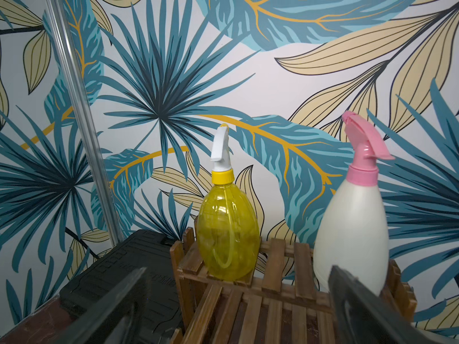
How far ahead, along the approach direction, is the yellow bottle at pixel (228, 233) from the gripper fingers? Reply in plain English. The fingertips would draw level with the yellow bottle at pixel (228, 233) after a forward move of 4.9 inches.
Where is the yellow bottle at pixel (228, 233) left-right relative to the gripper fingers, and how far? Reply in plain English. The horizontal offset in the image from the tool tip to the yellow bottle at pixel (228, 233) is 0.5 inches left.
